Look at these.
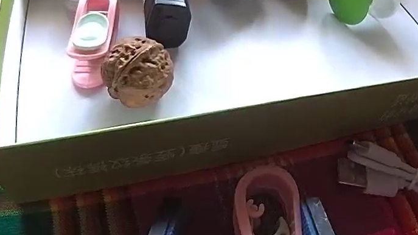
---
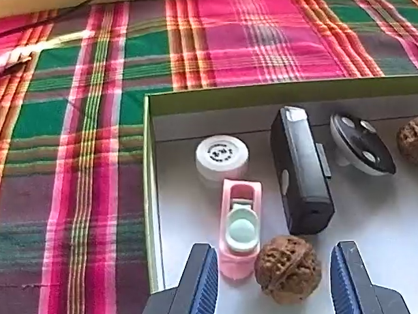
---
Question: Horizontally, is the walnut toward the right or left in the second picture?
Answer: Right

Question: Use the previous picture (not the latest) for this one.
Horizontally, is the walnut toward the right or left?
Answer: Left

